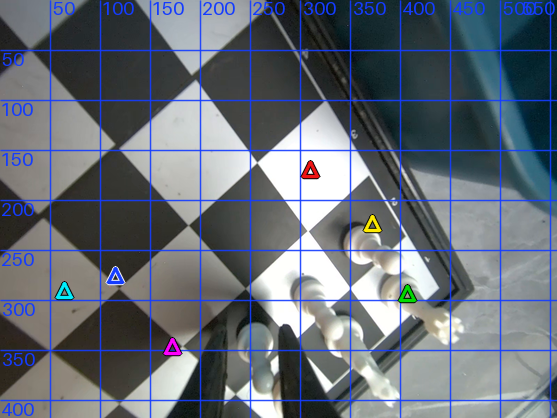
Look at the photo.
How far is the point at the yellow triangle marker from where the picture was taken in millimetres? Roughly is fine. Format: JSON {"answer_mm": 111}
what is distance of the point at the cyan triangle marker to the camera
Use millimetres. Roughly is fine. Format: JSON {"answer_mm": 81}
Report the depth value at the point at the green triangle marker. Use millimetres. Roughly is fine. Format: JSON {"answer_mm": 112}
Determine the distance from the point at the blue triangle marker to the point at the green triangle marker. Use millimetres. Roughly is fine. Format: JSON {"answer_mm": 123}
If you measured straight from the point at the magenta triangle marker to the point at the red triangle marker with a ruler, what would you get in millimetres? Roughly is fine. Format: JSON {"answer_mm": 91}
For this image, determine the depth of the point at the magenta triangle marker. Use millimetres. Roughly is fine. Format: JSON {"answer_mm": 96}
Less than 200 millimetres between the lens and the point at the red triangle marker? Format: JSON {"answer": true}
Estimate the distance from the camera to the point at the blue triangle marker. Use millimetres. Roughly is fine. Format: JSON {"answer_mm": 85}
